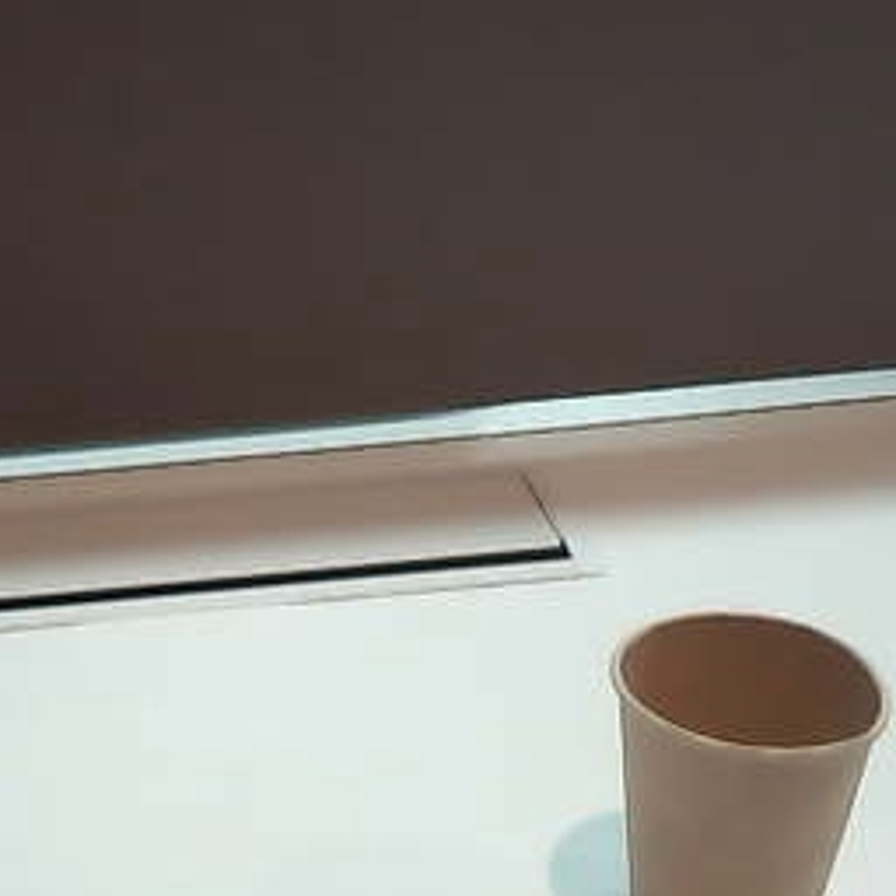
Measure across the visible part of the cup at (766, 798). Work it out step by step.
Real span ≈ 6.0 cm
Edge pixels: (628, 798), (852, 798)
Apparent span = 852 - 628 = 224 px
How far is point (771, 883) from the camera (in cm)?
45.3
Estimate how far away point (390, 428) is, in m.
0.839
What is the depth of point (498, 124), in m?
0.734
